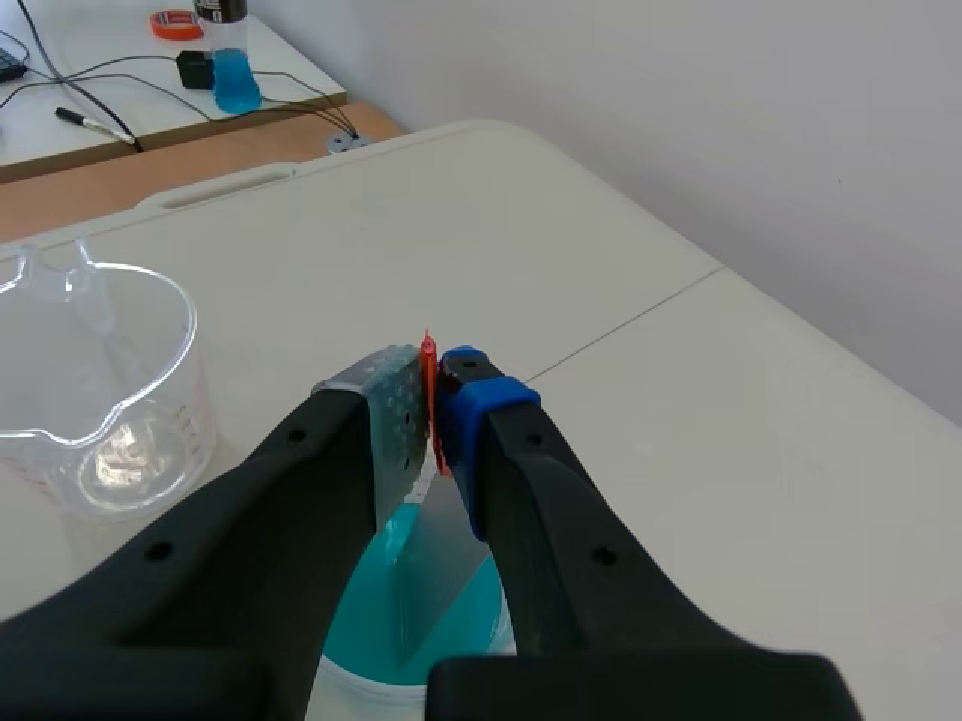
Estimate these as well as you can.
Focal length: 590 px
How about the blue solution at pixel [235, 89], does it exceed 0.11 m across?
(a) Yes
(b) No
(b) No
